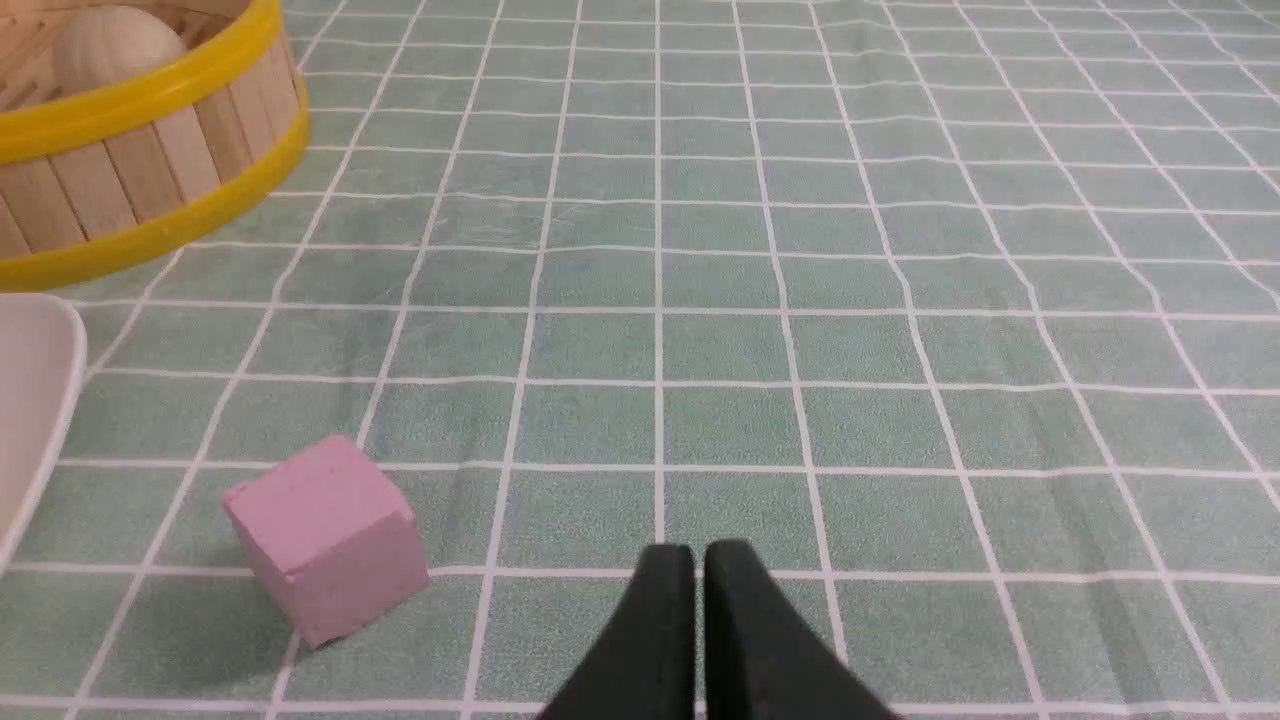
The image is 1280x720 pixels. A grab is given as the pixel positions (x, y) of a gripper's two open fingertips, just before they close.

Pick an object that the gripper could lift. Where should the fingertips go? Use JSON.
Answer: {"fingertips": [[236, 627], [425, 508]]}

